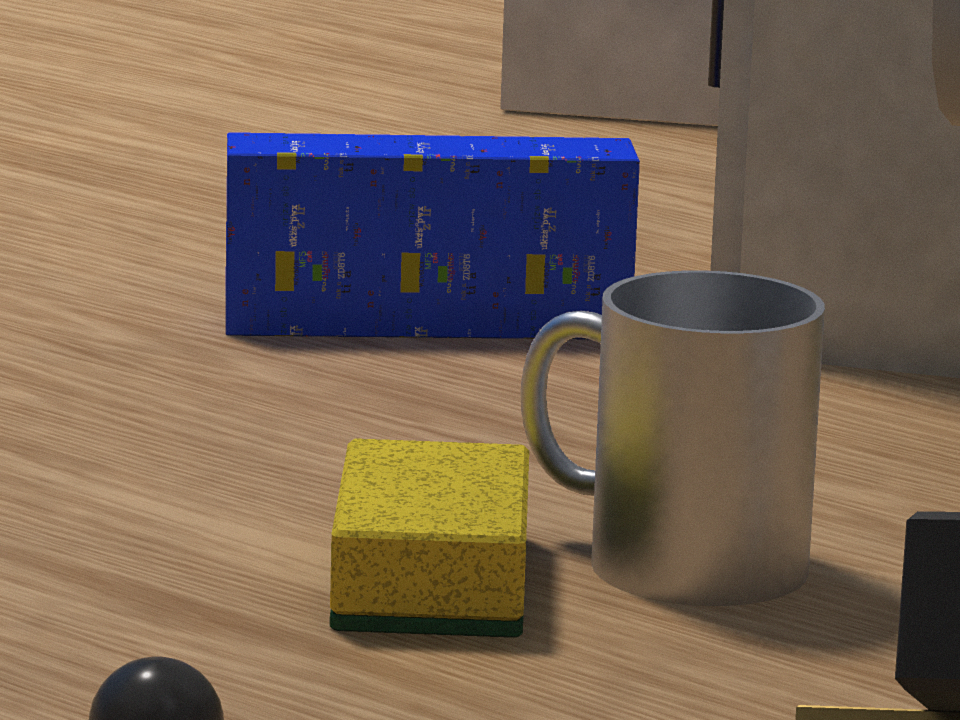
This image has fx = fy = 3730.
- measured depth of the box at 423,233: 5.4 feet.
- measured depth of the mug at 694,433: 4.4 feet.
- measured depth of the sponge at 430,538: 4.3 feet.
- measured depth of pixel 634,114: 6.8 feet.
